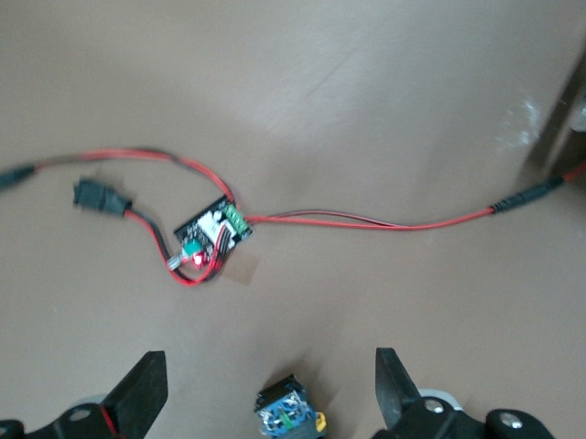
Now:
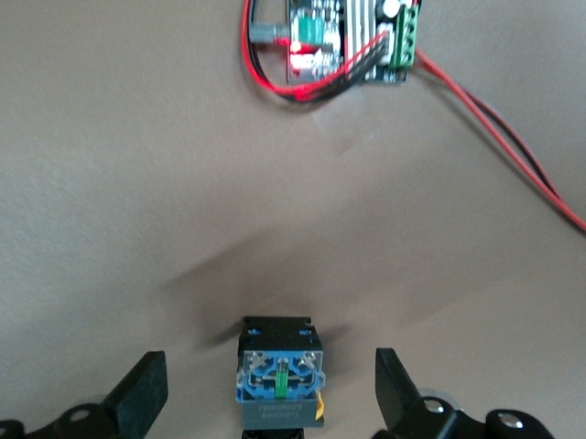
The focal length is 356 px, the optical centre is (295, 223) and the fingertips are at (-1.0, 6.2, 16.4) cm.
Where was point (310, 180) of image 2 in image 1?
[243, 304]
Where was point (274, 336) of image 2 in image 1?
[271, 396]
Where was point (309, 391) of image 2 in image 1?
[303, 417]
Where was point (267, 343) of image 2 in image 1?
[267, 402]
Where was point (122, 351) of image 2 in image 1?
out of view
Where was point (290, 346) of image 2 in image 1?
[278, 397]
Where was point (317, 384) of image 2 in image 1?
[304, 411]
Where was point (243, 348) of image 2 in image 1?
[256, 412]
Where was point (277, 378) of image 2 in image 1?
[282, 418]
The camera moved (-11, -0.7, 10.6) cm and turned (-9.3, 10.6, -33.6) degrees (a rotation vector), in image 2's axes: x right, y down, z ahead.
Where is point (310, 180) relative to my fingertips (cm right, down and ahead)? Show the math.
In image 1: (243, 304)
Lens distortion: small
With the camera's turn undone = (243, 304) rotated by (9.3, -10.6, 33.6) degrees = (156, 188)
Disparity in x = 156 - 310 = -154 px
Pixels from centre = 156 - 295 = -139 px
Depth = (focal length * move right - pixels from centre * move ahead) / disparity = (356 * (-11) - (-139) * 10.6) / (-154) = (-3916 - (-1473.4)) / (-154) = -2442.6 / (-154) = 15.9 cm
Right of the camera = (x - centre x) * depth / focal length = (310 - 295) * 15.9 / 356 = 0.7 cm
Down from the camera = (y - centre y) * depth / focal length = (180 - 223) * 15.9 / 356 = -1.9 cm
From the fingertips = (right, down, depth) - fingertips = (0.7, -1.9, 15.9) - (-1.0, 6.2, 16.4) = (1.7, -8.1, -0.5) cm
Between the fingers? no
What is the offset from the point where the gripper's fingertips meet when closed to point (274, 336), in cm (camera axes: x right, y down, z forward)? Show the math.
In image 1: (271, 396)
Lens distortion: small
With the camera's turn undone = (271, 396) rotated by (9.3, -10.6, 33.6) degrees = (134, 279)
Disparity in x = 134 - 274 = -140 px
Pixels from centre = 134 - 295 = -161 px
Depth = (focal length * move right - pixels from centre * move ahead) / disparity = (356 * (-11) - (-161) * 10.6) / (-140) = (-3916 - (-1706.6)) / (-140) = -2209.4 / (-140) = 15.8 cm
Right of the camera = (x - centre x) * depth / focal length = (274 - 295) * 15.8 / 356 = -0.9 cm
Down from the camera = (y - centre y) * depth / focal length = (336 - 223) * 15.8 / 356 = 5.0 cm
From the fingertips = (right, down, depth) - fingertips = (-0.9, 5.0, 15.8) - (-1.0, 6.2, 16.4) = (0.1, -1.2, -0.6) cm
Between the fingers? maybe
